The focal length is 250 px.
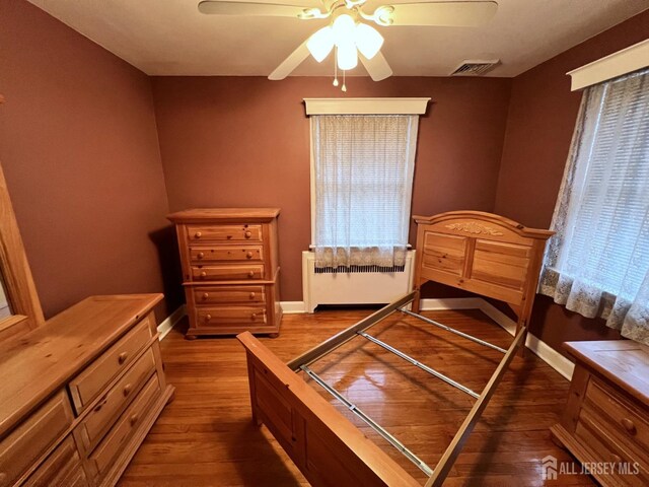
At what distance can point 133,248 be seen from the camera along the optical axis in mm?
2029

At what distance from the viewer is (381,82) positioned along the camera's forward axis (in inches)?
90.4

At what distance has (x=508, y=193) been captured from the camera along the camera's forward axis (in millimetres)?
2406

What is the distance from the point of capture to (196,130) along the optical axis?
233cm

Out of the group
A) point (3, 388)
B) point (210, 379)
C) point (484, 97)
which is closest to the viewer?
point (3, 388)

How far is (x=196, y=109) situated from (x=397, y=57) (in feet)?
5.98

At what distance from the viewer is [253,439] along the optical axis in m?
1.42

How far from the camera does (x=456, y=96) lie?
234 centimetres

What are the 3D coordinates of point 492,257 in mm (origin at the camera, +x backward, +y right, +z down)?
(-1975, 1350, 110)

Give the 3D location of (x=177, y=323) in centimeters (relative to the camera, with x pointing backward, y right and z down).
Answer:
(-260, -155, 84)

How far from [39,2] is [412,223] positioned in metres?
2.97

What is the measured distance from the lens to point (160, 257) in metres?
2.39

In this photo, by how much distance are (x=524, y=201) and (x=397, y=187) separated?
3.70 feet

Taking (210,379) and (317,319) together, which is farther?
(317,319)

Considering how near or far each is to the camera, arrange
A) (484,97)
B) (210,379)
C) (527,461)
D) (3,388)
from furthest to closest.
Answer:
(484,97)
(210,379)
(527,461)
(3,388)

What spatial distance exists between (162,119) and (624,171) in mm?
3493

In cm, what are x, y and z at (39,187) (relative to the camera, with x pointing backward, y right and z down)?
(-133, -154, -30)

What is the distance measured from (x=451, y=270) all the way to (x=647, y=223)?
112cm

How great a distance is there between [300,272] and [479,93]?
8.19 ft

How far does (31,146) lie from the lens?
4.27ft

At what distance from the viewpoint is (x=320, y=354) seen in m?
1.62

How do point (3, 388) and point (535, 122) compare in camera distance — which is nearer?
point (3, 388)

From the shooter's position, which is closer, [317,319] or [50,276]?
[50,276]
